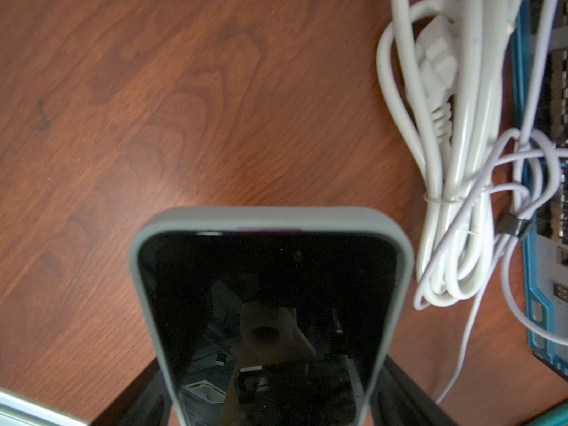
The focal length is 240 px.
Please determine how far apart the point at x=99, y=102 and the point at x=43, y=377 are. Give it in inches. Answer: My estimate is 7.3 inches.
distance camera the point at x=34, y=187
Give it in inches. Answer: It's roughly 4.8 inches from the lens.
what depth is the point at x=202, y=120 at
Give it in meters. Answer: 0.128 meters, roughly.
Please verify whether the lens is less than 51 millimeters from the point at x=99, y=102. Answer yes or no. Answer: No
